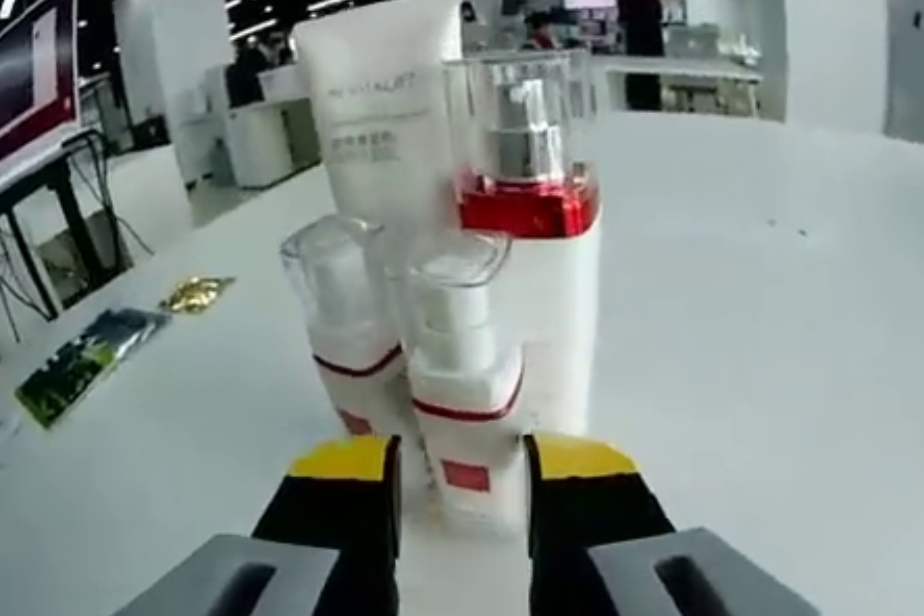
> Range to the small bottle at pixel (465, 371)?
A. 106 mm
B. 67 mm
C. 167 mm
A
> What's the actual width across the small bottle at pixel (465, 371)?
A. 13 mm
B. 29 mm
B
